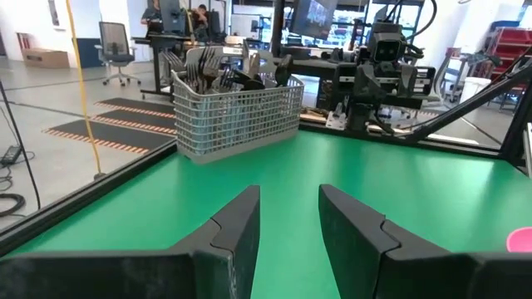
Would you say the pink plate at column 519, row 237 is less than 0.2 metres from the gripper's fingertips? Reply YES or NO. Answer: NO
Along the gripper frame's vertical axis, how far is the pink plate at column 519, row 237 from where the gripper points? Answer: down: 0.159 metres
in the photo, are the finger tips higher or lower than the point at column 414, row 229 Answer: higher
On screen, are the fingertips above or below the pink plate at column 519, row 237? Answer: above
